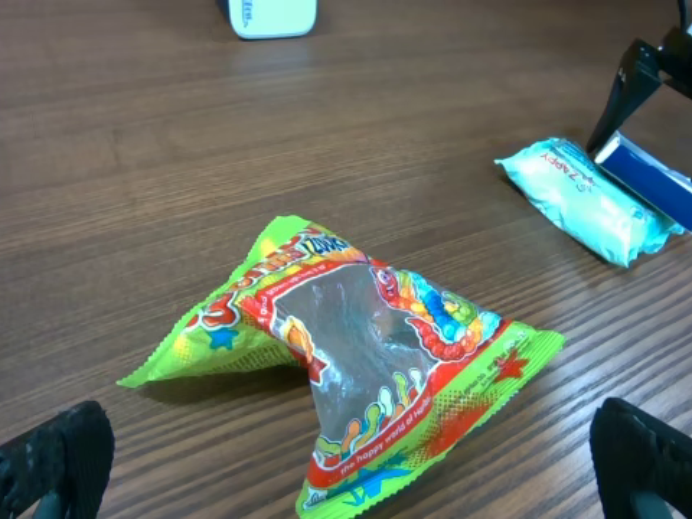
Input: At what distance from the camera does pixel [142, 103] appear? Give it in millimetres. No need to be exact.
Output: 365
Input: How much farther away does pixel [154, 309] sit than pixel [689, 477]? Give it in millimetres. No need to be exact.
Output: 182
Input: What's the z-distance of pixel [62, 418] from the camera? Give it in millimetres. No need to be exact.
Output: 83
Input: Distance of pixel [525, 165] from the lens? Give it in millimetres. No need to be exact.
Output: 350
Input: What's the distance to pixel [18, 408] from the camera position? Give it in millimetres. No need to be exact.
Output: 206
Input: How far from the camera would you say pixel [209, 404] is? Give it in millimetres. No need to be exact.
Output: 221
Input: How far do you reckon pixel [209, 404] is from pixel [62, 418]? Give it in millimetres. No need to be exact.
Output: 144
